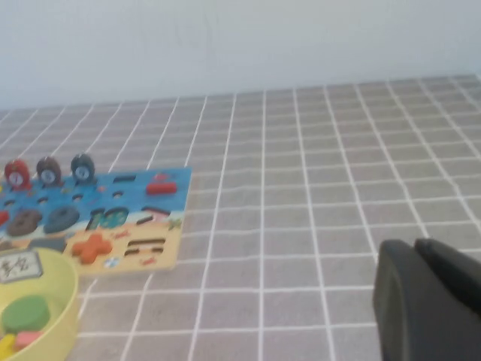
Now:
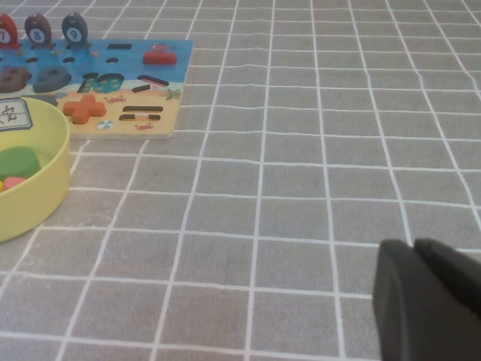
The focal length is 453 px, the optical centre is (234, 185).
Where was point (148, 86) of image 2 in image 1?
[151, 217]
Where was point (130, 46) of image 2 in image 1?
[134, 177]
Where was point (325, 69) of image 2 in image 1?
[315, 185]
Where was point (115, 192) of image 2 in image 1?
[121, 335]
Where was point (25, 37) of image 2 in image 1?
[36, 176]
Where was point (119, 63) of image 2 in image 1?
[124, 196]
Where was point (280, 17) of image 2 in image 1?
[270, 137]
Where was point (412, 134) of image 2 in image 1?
hidden
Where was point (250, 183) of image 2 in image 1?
[251, 314]
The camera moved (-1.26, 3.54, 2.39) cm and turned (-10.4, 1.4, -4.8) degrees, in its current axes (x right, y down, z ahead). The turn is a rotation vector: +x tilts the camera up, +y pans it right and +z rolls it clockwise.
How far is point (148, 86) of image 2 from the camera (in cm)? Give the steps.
Match in image 1: (151, 217)
Lens distortion: small
With the camera's turn undone = (151, 217) rotated by (10.4, -1.4, 4.8) degrees = (140, 127)
Shift in y = 127 − 86 = 41 px
Pixels from centre = 127 − 185 = -58 px
Depth = (focal length × move down − pixels from centre × move ahead) / shift = (453 × 3.54 − (-58) × 2.39) / 41 = (1603.62 − (-138.62)) / 41 = 1742.24 / 41 = 42.5 cm
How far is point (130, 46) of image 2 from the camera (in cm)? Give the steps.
Match in image 1: (134, 177)
Lens distortion: small
With the camera's turn undone = (134, 177) rotated by (10.4, -1.4, 4.8) degrees = (125, 84)
Shift in y = 84 − 46 = 38 px
Pixels from centre = 84 − 185 = -101 px
Depth = (focal length × move down − pixels from centre × move ahead) / shift = (453 × 3.54 − (-101) × 2.39) / 38 = (1603.62 − (-241.39)) / 38 = 1845.01 / 38 = 48.6 cm
